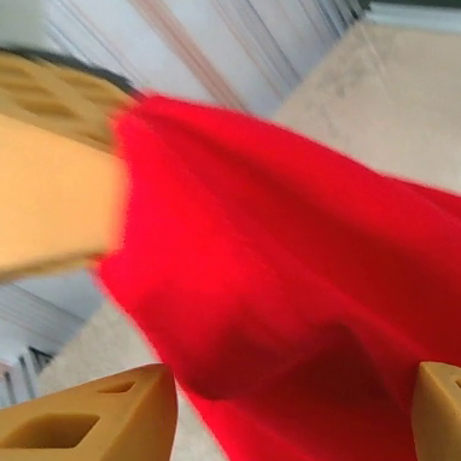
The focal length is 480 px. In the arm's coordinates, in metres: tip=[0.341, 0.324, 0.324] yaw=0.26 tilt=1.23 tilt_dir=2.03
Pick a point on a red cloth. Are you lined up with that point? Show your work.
Red cloth: pixel (391, 278)
Spot straight below the gripper: (295, 385)
Error right in the picture ≈ 0.022 m
Error up in the picture ≈ 0.017 m
Picture right, in the arm's axes = (cos(yaw), sin(yaw)) = (cos(0.26), sin(0.26)) = (0.966, 0.257)
Picture up, in the arm's axes = (-sin(yaw), cos(yaw)) = (-0.257, 0.966)
Move = error right * picture right + error up * picture up = 0.022 * (0.966, 0.257) + 0.017 * (-0.257, 0.966) = (0.017, 0.022) m
New position = tip + move = (0.341, 0.324) + (0.017, 0.022) = (0.358, 0.346) m
Length of the move = sqrt(0.017^2 + 0.022^2) = 0.028 m
Lined up (within 0.02 m)? 0.028 >= 0.02, so no
